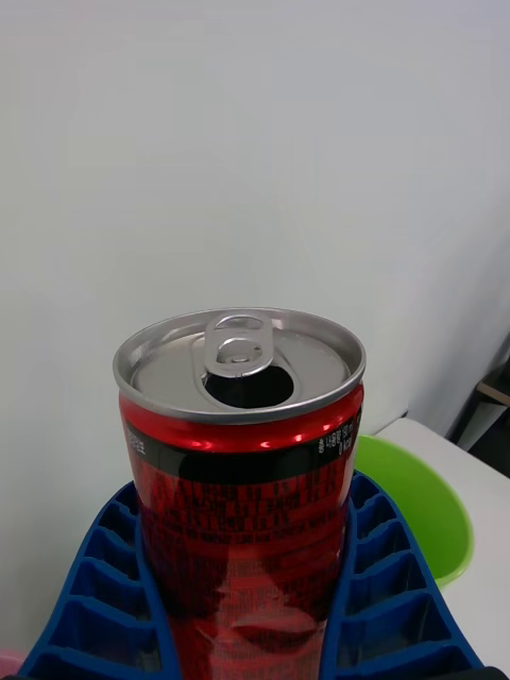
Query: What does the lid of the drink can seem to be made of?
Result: Silvery metal
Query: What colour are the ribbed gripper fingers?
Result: Blue
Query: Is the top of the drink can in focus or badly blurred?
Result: Reasonably in focus
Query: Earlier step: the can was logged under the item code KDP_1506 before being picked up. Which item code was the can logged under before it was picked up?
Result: The can was logged under the item code KDP_1506.
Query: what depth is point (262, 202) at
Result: Roughly 31.4 centimetres from the viewpoint.
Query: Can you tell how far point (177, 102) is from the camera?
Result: It's roughly 23.5 centimetres from the lens.
